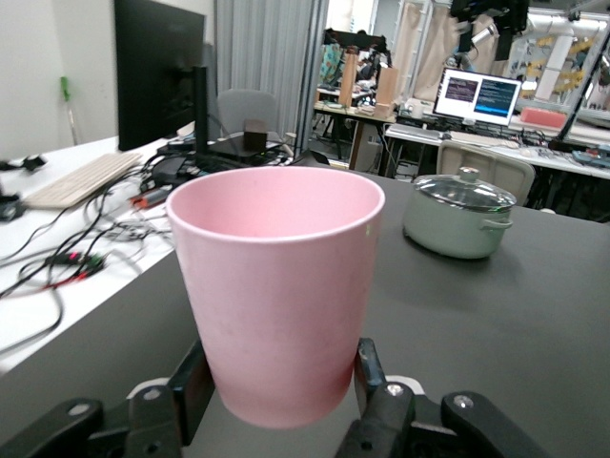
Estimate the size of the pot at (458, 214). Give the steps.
True size: about 23.1 cm
Edges: (409, 199), (511, 224)
Size in pixels = sqrt((511 - 409)^2 + (224 - 199)^2) = 105 px
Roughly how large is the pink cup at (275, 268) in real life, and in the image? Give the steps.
True size: about 9.7 cm
Edges: (275, 167), (275, 427)
Size in pixels = 427 - 167 = 260 px
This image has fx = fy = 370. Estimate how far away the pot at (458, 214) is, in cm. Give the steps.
Depth = focal length * true size / size in pixels = 370 * 23.1 / 105 = 81.4 cm
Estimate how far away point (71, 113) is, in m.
2.388
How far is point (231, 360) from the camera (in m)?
0.117
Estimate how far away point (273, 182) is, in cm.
14.9
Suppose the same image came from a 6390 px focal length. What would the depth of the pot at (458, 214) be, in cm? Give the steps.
Depth = focal length * true size / size in pixels = 6390 * 23.1 / 105 = 1405.8 cm
